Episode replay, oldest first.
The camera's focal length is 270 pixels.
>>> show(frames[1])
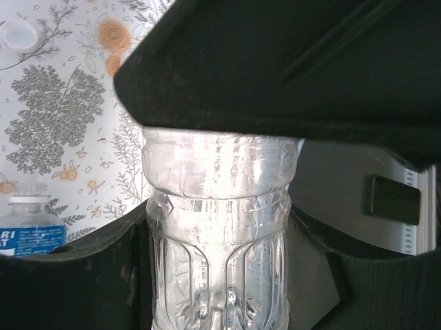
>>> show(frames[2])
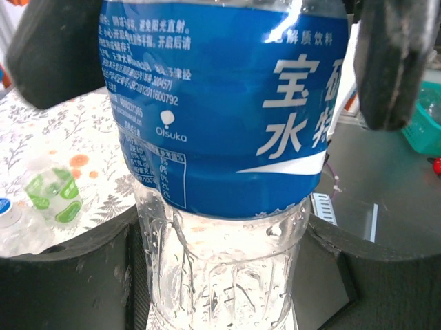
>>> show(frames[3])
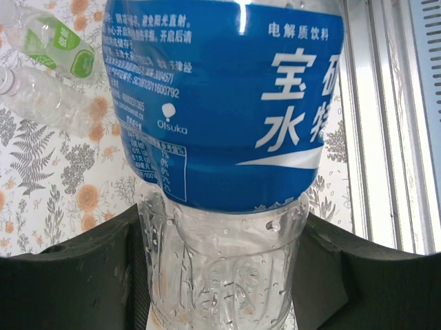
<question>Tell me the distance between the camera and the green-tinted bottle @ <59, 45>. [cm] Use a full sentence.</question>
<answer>The green-tinted bottle @ <59, 45> lies at roughly 37.2 centimeters from the camera.</answer>
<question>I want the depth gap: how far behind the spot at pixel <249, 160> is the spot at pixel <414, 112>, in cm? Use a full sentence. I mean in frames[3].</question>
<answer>Compared with the spot at pixel <249, 160>, the spot at pixel <414, 112> is farther from the lens by 26.2 centimeters.</answer>
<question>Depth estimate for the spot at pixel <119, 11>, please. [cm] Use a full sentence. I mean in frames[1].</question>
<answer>The range from the camera to the spot at pixel <119, 11> is 34.0 centimeters.</answer>
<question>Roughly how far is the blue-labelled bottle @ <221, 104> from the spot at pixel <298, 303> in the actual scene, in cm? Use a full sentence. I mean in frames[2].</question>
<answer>As the crow flies, the blue-labelled bottle @ <221, 104> to the spot at pixel <298, 303> is 8.3 centimeters.</answer>
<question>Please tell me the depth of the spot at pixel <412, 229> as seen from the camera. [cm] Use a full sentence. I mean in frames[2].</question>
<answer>The range from the camera to the spot at pixel <412, 229> is 55.7 centimeters.</answer>
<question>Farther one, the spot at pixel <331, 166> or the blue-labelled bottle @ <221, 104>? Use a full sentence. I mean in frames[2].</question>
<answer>As for the spot at pixel <331, 166> and the blue-labelled bottle @ <221, 104>, the farther away is the spot at pixel <331, 166>.</answer>
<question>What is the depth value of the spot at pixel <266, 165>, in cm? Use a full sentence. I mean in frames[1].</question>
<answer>From the lens, the spot at pixel <266, 165> is about 9.3 centimeters away.</answer>
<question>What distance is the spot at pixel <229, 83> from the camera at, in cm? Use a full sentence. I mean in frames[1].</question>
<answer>Relative to the camera, the spot at pixel <229, 83> sits at a depth of 5.0 centimeters.</answer>
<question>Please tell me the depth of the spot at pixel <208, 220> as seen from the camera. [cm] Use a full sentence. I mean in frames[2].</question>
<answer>The range from the camera to the spot at pixel <208, 220> is 7.5 centimeters.</answer>
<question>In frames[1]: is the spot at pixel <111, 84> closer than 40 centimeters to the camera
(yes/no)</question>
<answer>Yes.</answer>
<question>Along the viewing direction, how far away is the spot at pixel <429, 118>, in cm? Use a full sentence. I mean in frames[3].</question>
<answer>Judging by eye, the spot at pixel <429, 118> is 31.5 centimeters from the camera.</answer>
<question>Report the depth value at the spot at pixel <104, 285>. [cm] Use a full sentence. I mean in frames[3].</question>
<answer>The distance between the lens and the spot at pixel <104, 285> is 6.6 centimeters.</answer>
